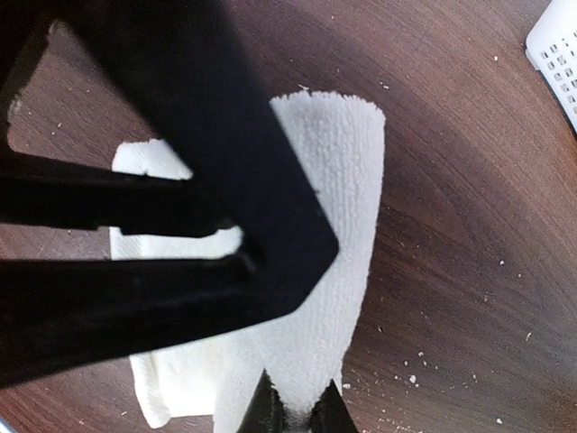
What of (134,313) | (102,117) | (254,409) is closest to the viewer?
(134,313)

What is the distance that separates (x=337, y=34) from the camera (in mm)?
158

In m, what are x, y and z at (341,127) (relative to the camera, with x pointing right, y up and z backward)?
(0.012, 0.021, -0.072)

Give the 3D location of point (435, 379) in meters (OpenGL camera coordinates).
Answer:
(0.084, -0.097, -0.150)

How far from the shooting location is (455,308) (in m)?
0.155

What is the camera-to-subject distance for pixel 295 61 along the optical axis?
152 mm

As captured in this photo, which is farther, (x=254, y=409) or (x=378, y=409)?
(x=378, y=409)

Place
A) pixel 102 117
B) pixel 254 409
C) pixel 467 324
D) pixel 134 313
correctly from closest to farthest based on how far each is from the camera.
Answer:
pixel 134 313
pixel 254 409
pixel 102 117
pixel 467 324

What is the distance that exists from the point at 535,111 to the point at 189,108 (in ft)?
0.868

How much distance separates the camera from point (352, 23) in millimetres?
160

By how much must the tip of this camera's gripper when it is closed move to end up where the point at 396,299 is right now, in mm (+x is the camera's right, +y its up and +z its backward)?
(52, 10, -58)

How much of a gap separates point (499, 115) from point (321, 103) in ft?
0.574

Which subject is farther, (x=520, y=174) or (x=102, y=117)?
(x=520, y=174)

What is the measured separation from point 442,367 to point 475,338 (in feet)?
0.094

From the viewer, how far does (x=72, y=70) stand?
133 millimetres

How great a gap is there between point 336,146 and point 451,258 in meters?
0.123

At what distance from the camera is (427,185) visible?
15.7 centimetres

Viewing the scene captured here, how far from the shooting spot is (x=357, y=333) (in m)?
0.145

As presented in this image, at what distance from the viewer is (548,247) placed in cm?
17.0

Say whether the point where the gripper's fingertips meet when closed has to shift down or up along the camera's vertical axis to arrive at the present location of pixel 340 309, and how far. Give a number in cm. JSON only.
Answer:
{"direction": "up", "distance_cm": 3.1}

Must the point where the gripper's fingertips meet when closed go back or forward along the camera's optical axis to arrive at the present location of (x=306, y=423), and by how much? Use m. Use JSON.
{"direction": "back", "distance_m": 0.025}

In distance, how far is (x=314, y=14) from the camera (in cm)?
15.7

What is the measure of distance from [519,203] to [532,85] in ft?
0.354

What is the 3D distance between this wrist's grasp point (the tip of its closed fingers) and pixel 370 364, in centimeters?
7.1

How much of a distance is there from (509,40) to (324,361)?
27.7 cm

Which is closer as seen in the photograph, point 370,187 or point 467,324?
point 370,187

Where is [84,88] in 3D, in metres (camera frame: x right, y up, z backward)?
(-0.117, 0.071, -0.134)
